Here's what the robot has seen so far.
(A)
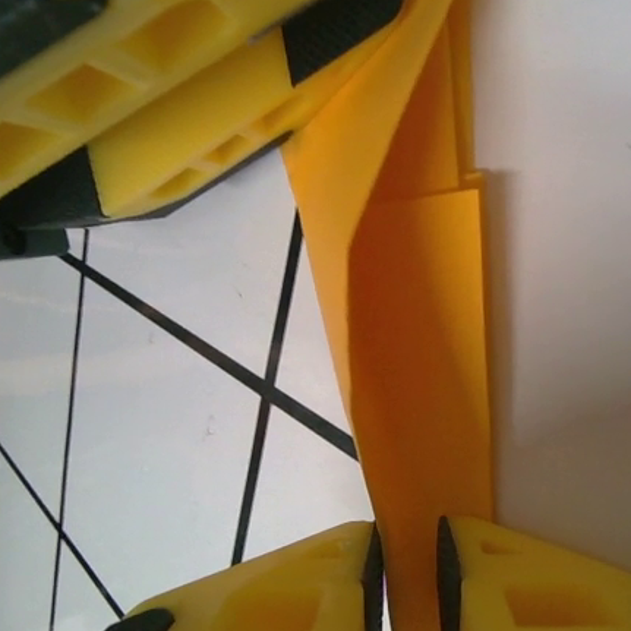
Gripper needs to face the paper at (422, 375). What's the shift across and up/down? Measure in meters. 0.002 right / 0.025 up
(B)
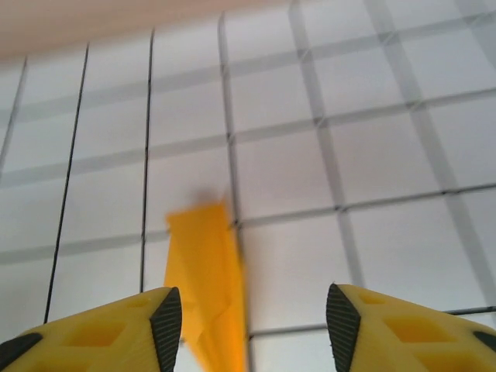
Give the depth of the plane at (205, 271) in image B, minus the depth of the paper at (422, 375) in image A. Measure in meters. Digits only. 0.179
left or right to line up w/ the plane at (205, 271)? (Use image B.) left
